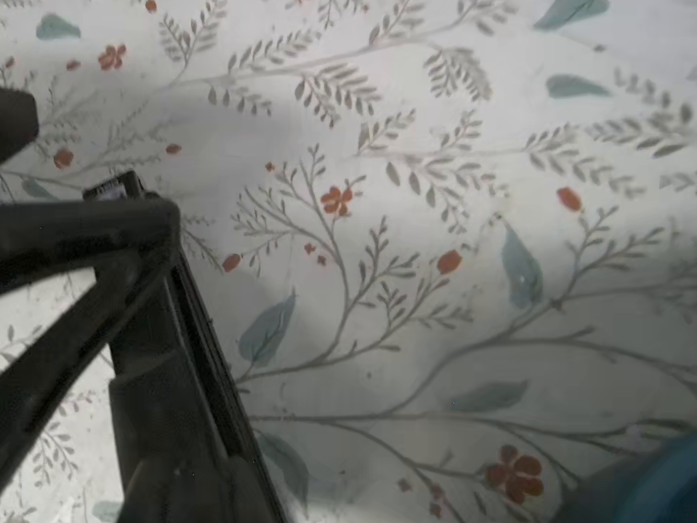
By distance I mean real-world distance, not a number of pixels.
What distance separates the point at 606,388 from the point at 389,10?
16.9 centimetres

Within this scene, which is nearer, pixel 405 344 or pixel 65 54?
pixel 405 344

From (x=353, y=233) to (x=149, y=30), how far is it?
0.498ft

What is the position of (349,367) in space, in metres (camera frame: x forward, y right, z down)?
(0.197, -0.002, 0.037)

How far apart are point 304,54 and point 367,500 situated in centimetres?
17.9

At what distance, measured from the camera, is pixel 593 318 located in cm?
20.8

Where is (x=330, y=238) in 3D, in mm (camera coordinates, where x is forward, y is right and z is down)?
(211, -9, -9)

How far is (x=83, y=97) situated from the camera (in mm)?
225

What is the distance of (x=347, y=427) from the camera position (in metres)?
0.191

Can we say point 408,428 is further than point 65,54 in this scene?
No

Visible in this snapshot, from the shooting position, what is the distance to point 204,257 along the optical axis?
0.673ft

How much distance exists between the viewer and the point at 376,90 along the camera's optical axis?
9.13 inches

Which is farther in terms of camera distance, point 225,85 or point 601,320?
point 225,85

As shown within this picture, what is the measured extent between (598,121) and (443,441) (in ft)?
0.441

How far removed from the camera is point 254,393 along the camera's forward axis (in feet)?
0.627

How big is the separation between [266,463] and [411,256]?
9.2 centimetres

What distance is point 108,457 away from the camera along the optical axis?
18.0 centimetres

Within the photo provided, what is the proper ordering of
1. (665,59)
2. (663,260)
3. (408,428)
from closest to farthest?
(408,428), (663,260), (665,59)

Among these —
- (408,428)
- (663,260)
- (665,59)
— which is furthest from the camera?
(665,59)

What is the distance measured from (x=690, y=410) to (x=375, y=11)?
0.608 feet

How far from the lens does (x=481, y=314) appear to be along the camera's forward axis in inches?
8.11

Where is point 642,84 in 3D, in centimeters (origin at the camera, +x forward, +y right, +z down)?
(23.7, 11.2, -6.9)

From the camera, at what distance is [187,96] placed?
227 millimetres
